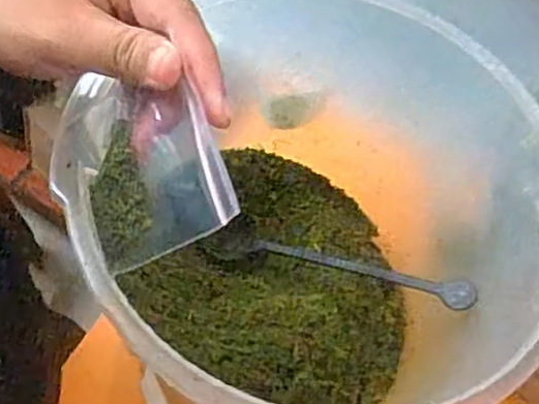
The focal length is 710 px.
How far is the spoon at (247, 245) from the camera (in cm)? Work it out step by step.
Edge pixels: (209, 236), (477, 293)
True size across the line of sight ≈ 18.6 cm
Size in the image = √((477 - 209)² + (293 - 236)²) = 274 px
Depth = focal length · true size / size in the image = 710 · 18.6 / 274 = 48.2 cm
